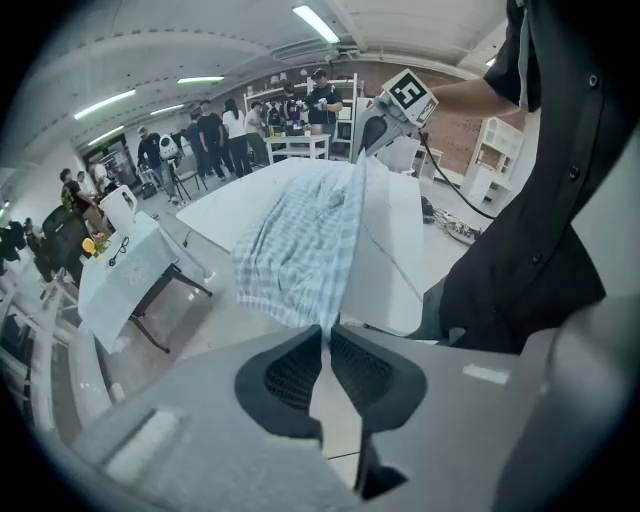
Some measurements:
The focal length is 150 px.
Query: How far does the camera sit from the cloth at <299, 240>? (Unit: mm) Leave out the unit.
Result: 267
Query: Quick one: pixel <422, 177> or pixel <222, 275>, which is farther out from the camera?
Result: pixel <422, 177>
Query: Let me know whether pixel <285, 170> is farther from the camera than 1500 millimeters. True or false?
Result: false
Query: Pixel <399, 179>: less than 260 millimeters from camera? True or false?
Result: false
